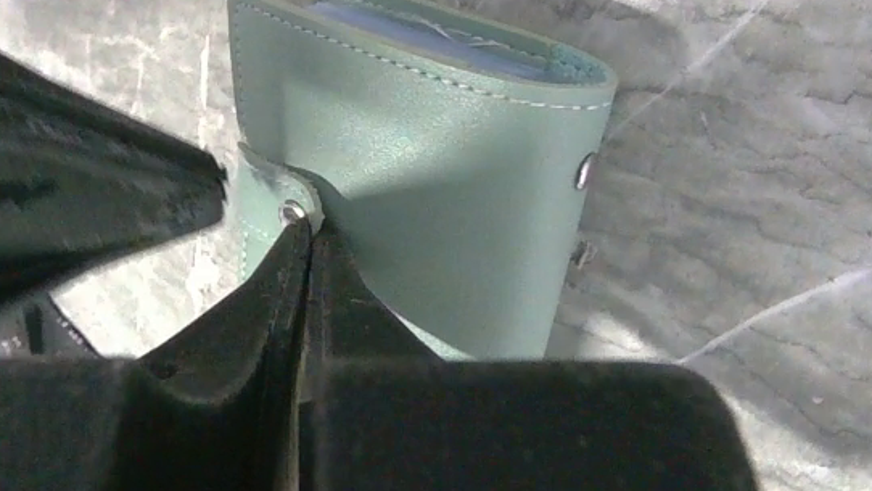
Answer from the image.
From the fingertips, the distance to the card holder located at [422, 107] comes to 1.8 in.
